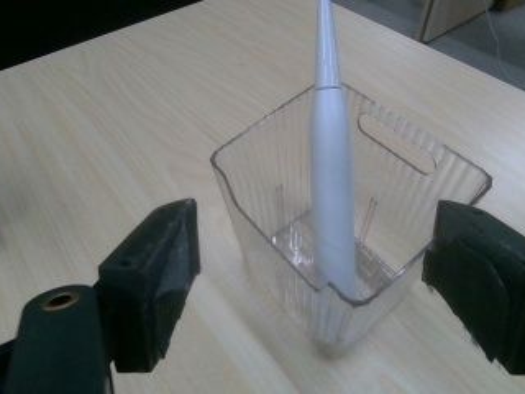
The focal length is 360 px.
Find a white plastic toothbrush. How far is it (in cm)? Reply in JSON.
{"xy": [330, 189], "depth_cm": 19.7}
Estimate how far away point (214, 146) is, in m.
0.344
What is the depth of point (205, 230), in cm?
28.5
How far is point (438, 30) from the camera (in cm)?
164.9
